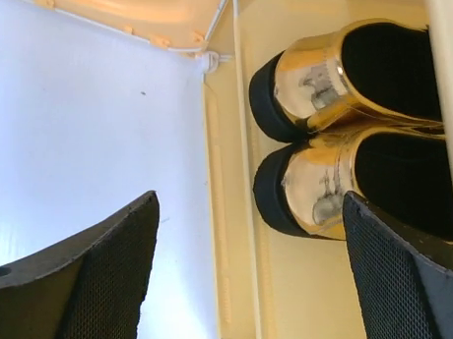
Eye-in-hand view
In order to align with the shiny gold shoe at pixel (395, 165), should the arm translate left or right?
right
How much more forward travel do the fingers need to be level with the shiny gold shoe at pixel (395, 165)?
2.2 in
